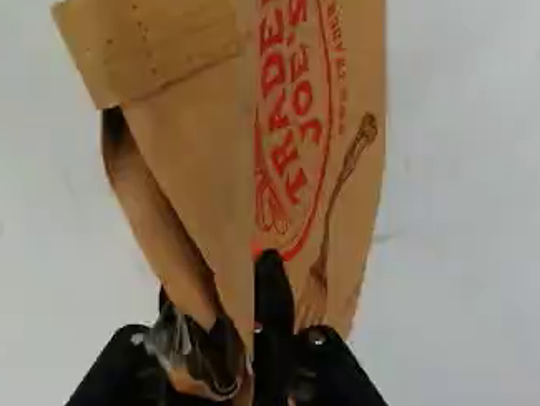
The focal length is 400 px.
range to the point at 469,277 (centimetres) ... 46.9
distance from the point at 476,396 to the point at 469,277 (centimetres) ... 17.8
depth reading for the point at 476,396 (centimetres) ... 54.0
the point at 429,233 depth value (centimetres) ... 44.5
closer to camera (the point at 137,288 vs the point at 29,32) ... point at 29,32
